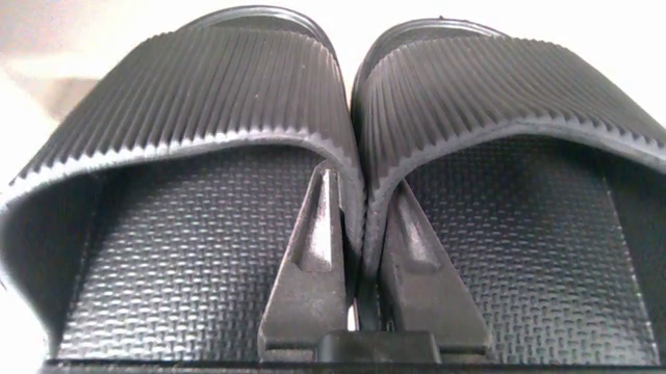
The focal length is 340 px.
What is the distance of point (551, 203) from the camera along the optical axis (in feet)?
0.570

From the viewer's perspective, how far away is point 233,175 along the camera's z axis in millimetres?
161

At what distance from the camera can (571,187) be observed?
17.5cm

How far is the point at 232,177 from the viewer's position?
16.1 centimetres

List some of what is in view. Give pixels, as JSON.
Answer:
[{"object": "black slippers", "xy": [198, 114]}]

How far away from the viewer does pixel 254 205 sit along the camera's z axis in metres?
0.156

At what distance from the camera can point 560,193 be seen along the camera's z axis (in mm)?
175

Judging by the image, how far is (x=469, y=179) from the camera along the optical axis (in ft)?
0.578
